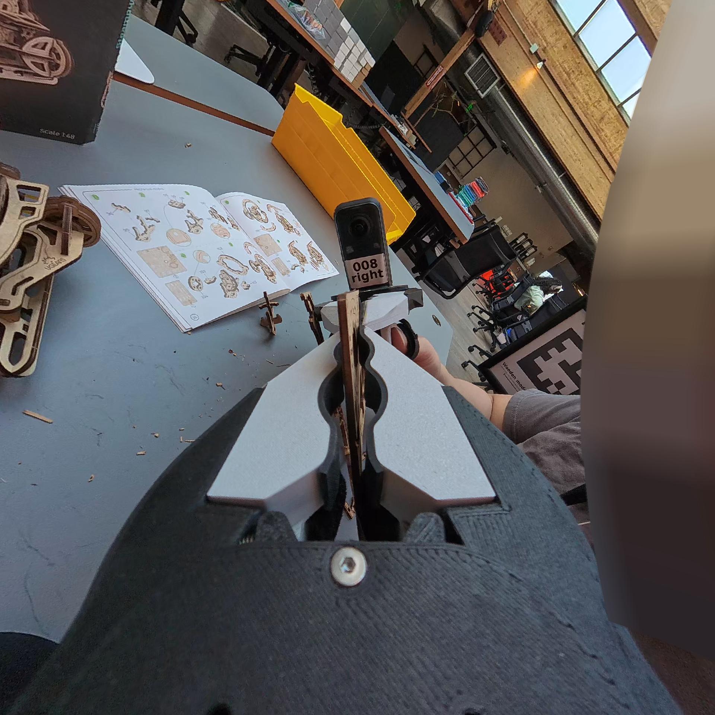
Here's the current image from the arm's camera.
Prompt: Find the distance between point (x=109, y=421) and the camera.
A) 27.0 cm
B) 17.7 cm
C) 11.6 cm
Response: B

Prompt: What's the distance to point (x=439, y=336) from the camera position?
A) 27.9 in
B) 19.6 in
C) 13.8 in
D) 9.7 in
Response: A

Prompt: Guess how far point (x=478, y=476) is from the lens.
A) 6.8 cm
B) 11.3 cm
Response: A

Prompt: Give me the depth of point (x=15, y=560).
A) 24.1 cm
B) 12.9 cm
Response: B

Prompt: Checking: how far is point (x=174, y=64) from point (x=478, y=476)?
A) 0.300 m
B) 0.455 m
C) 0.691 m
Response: C

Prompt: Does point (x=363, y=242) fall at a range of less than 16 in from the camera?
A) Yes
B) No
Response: A

